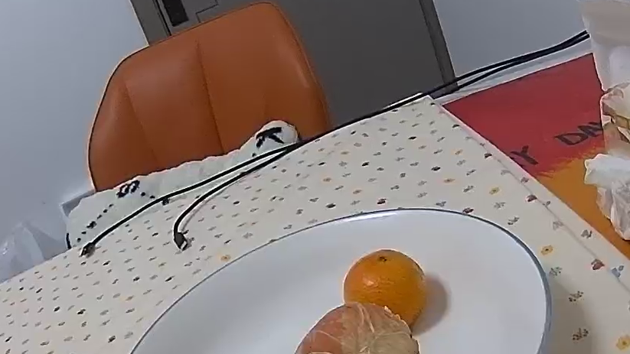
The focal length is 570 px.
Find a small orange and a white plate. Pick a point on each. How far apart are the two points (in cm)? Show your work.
Small orange: at (390, 280), depth ≈ 26.7 cm
White plate: at (483, 328), depth ≈ 24.7 cm
Offset in the image plane ≈ 4.5 cm
Depth offset = 26.7 - 24.7 = 2.0 cm
Total distance = √(offset in the image plane² + depth offset²) = √(4.5² + 2.0²) = 4.9 cm
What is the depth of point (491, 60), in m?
1.495
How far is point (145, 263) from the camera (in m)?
0.484
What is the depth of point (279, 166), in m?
0.581
